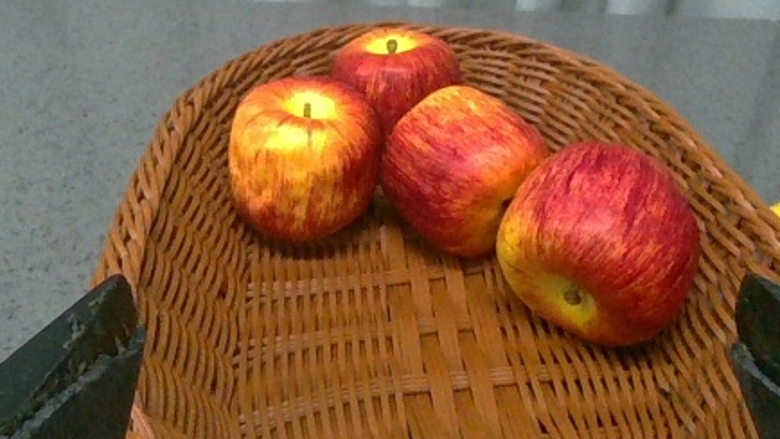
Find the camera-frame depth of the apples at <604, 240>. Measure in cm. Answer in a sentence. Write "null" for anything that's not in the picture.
The distance from the camera to the apples at <604, 240> is 24 cm.
